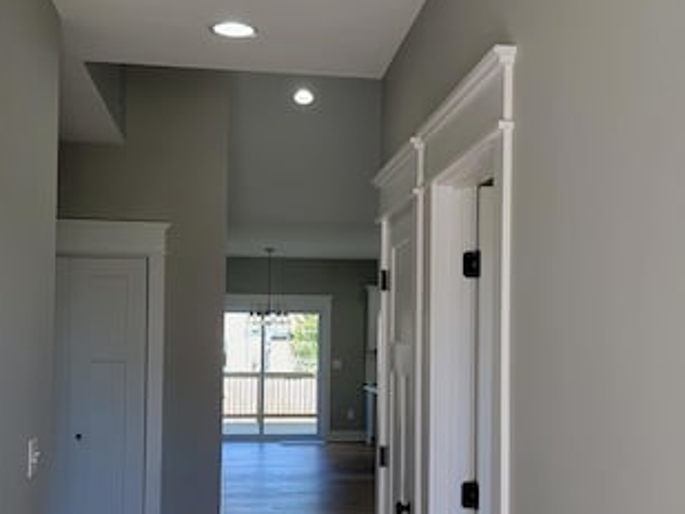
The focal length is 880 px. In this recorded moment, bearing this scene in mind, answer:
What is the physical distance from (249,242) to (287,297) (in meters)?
2.40

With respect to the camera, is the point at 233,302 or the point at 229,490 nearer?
the point at 229,490

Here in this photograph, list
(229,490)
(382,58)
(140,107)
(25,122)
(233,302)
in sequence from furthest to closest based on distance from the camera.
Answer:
(233,302) → (229,490) → (140,107) → (382,58) → (25,122)

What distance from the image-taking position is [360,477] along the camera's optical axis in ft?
31.1

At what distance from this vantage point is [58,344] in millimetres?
5170

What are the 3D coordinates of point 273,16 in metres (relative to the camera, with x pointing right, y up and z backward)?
(-0.23, 0.81, -3.03)

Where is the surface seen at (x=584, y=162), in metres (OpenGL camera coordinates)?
(0.41, 0.16, -1.49)

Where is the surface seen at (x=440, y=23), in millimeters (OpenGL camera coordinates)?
(292, 694, -2639)

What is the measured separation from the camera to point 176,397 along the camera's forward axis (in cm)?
520

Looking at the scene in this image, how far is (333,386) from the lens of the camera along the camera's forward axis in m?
13.0

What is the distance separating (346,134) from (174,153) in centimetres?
216

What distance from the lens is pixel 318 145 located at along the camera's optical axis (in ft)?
23.3

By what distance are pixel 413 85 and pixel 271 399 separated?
10.8m

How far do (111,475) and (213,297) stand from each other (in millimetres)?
1189

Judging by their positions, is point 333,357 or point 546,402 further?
point 333,357

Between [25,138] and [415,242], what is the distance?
1.24 metres

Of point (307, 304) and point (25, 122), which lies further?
point (307, 304)

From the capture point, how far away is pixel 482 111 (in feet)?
6.80

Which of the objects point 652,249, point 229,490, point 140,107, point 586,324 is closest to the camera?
point 652,249

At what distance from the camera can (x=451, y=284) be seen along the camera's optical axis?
8.74ft

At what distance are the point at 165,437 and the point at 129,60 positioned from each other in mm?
2413

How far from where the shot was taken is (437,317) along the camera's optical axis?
2.66 meters

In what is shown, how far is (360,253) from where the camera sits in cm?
1175
